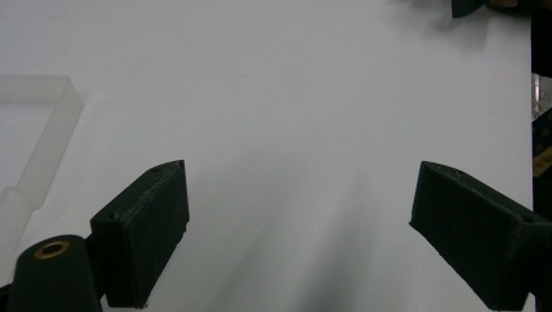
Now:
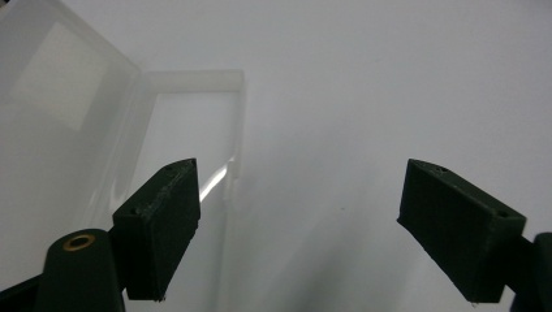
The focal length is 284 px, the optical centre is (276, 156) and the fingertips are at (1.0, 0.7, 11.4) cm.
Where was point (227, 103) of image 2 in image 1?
[36, 118]
